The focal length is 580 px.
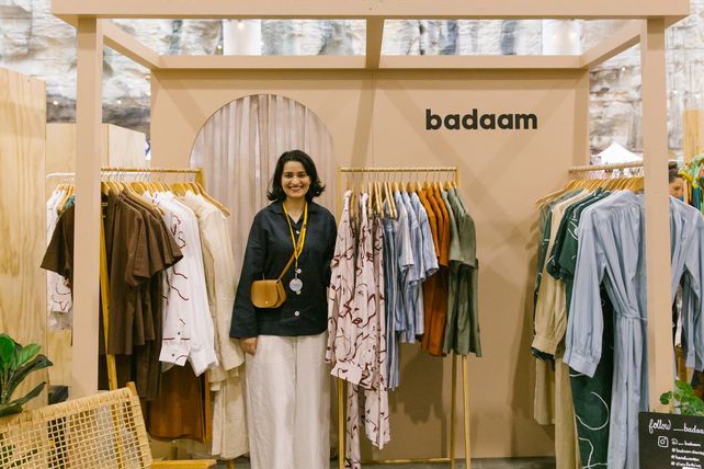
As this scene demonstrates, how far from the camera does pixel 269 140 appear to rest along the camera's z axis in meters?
3.76

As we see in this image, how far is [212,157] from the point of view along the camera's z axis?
3725 mm

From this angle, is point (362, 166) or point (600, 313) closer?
point (600, 313)

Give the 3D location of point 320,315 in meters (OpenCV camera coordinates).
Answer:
(-0.16, 0.42, 3.06)

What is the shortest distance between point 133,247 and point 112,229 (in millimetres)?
163

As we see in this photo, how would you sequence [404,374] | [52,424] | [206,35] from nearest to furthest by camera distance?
[52,424], [404,374], [206,35]

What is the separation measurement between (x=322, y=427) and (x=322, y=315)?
0.61m

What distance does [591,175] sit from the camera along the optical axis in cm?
377

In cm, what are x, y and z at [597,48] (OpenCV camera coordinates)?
(141, -107, 332)

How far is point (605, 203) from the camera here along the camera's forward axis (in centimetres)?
262

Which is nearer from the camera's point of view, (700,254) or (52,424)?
(52,424)

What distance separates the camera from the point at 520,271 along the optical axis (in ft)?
12.0

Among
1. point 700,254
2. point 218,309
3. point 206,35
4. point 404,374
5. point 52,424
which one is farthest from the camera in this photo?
point 206,35

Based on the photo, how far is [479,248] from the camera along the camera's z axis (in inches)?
144

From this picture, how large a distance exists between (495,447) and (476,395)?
353 mm

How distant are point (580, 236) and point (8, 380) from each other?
2.34m

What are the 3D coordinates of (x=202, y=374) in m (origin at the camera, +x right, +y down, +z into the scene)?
(-0.79, 0.74, 3.10)

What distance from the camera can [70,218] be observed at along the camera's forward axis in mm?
2715

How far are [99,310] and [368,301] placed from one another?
1229 mm

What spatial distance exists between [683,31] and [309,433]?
8.32 metres

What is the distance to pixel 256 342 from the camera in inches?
119

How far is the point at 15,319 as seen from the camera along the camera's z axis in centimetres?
261

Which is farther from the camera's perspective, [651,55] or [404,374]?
[404,374]
